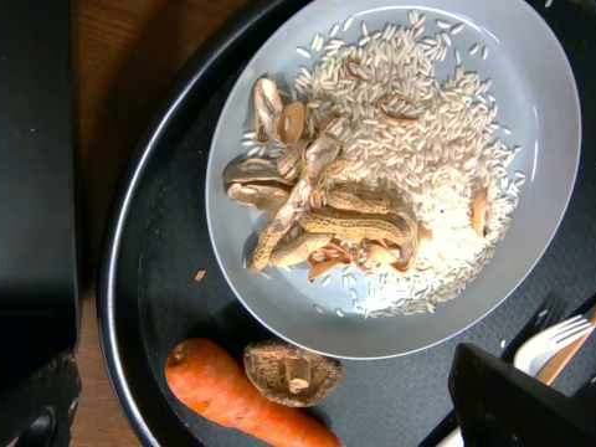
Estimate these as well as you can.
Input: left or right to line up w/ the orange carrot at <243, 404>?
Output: Left
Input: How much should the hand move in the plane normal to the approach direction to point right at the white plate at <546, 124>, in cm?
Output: Right by 14.2 centimeters / up by 2.9 centimeters
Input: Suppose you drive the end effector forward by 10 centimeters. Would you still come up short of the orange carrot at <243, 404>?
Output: No
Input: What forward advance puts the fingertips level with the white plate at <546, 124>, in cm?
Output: 13.5 centimeters
